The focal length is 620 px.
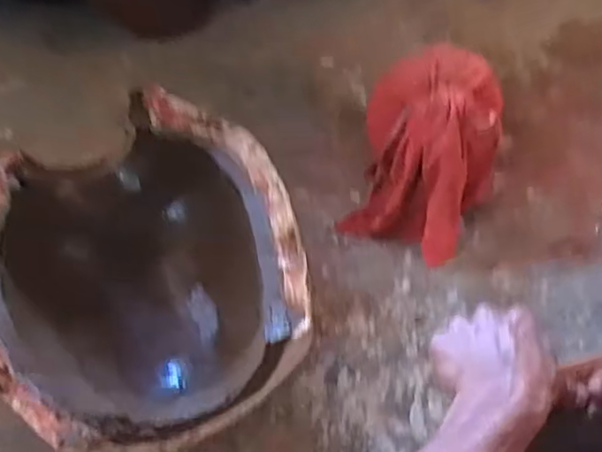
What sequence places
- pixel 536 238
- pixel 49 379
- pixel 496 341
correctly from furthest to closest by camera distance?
1. pixel 536 238
2. pixel 49 379
3. pixel 496 341

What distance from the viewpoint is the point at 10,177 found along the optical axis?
63.4 cm

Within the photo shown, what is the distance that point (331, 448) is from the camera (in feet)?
1.924

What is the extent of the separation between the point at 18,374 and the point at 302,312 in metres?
0.235

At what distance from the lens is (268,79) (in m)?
0.898

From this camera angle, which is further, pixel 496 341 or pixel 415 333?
pixel 415 333

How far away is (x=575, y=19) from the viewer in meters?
0.872

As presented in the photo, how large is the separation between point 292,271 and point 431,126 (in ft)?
0.787

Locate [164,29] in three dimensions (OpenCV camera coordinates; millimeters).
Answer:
(-206, -301, 1000)

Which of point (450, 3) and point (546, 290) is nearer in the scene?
point (546, 290)

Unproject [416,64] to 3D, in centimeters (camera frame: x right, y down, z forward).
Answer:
(14.1, -19.5, 75.0)

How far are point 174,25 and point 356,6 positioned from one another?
0.285 m

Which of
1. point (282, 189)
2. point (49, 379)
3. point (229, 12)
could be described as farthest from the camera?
point (229, 12)

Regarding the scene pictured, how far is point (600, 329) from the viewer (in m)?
0.608

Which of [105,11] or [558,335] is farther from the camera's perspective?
[105,11]

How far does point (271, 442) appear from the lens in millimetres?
598

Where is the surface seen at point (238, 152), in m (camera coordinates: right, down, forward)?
(-0.061, -0.072, 0.633)

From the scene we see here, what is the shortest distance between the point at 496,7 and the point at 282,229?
22.07 inches

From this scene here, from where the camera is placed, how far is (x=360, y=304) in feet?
2.203

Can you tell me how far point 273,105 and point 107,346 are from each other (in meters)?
0.397

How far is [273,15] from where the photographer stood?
1.023 m

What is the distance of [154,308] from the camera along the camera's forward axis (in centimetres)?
66.0

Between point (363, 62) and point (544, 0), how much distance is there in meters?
0.287
